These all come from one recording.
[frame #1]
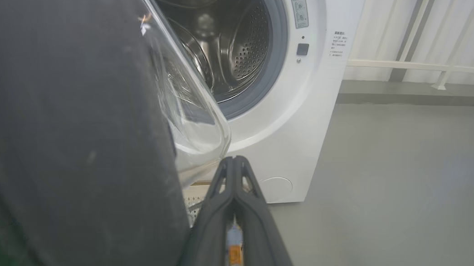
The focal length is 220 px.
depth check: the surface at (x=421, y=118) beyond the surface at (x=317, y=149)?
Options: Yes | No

Yes

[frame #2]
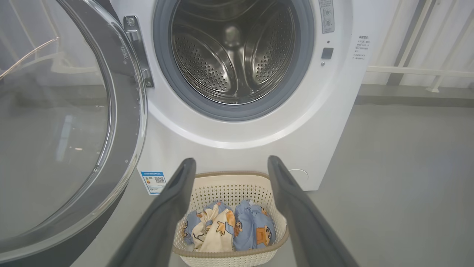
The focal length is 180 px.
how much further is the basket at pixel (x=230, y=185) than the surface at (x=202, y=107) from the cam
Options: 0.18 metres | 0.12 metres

0.12 metres

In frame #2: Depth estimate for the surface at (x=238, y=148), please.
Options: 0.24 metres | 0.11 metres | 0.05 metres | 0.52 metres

0.52 metres

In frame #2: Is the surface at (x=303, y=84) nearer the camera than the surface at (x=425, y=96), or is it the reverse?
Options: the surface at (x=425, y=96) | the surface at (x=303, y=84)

the surface at (x=303, y=84)

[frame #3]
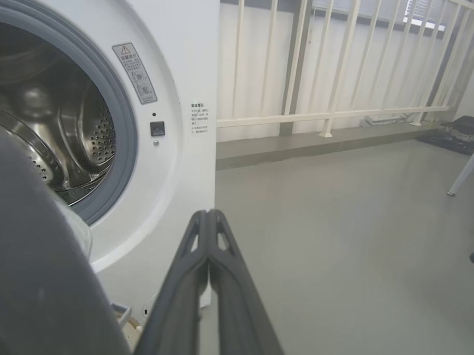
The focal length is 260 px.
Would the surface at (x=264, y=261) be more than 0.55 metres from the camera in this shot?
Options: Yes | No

Yes

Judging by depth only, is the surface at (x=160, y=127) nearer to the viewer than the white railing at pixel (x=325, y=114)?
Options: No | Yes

Yes

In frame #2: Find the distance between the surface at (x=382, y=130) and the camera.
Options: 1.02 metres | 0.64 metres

1.02 metres

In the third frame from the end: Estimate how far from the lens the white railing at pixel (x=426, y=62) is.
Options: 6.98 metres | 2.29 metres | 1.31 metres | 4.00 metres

1.31 metres

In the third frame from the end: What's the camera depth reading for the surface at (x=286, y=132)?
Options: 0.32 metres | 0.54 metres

0.54 metres

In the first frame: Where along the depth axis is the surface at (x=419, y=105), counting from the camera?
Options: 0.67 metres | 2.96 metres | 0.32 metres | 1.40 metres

1.40 metres

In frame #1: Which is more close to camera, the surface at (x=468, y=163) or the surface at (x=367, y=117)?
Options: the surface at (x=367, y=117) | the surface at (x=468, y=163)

the surface at (x=468, y=163)

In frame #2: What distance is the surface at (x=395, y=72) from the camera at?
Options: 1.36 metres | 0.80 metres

1.36 metres

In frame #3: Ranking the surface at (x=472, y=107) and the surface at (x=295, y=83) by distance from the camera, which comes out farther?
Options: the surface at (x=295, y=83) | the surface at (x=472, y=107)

the surface at (x=472, y=107)

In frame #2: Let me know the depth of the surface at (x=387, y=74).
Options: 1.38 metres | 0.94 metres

1.38 metres

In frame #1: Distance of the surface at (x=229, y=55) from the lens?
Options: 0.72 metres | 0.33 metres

0.72 metres

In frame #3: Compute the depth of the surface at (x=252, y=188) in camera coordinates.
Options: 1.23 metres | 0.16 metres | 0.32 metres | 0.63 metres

1.23 metres

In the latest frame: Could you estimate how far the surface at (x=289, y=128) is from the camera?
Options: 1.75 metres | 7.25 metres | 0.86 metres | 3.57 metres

1.75 metres

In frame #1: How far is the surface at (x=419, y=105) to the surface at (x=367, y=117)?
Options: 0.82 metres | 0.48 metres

0.48 metres

